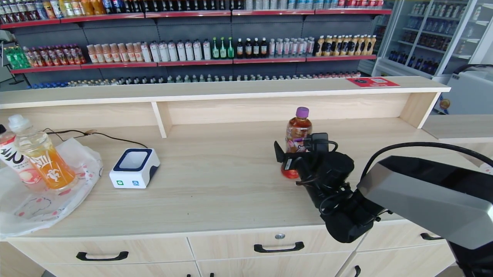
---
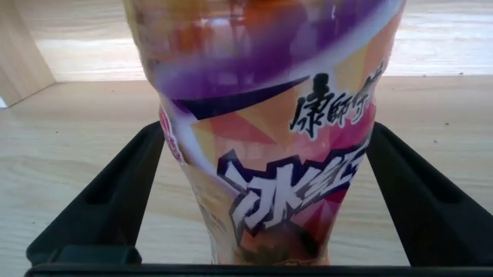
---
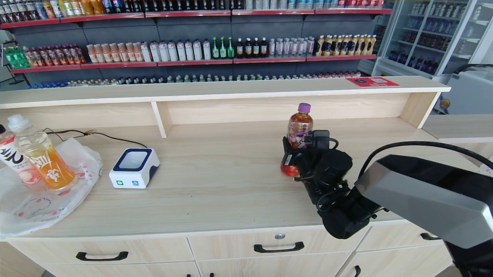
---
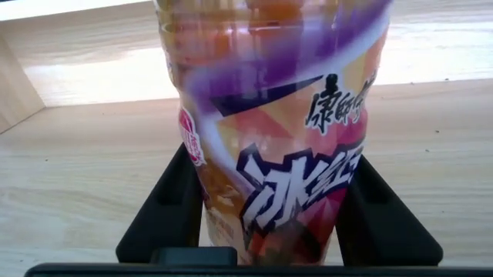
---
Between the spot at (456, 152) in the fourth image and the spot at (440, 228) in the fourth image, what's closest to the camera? spot at (440, 228) in the fourth image
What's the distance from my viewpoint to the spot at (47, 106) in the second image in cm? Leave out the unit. 37.5
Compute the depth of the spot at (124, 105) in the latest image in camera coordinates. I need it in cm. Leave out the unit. 41.4
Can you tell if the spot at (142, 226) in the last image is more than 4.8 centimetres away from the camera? Yes
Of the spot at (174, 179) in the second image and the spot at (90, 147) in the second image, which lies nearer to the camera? spot at (174, 179) in the second image
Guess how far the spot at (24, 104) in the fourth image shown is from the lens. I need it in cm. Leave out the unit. 44.1
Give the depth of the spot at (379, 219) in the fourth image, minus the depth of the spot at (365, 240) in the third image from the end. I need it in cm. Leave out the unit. -9.9
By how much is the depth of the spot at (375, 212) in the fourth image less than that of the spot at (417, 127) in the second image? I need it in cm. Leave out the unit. 18.8
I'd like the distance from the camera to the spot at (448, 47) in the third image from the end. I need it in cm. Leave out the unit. 34.3
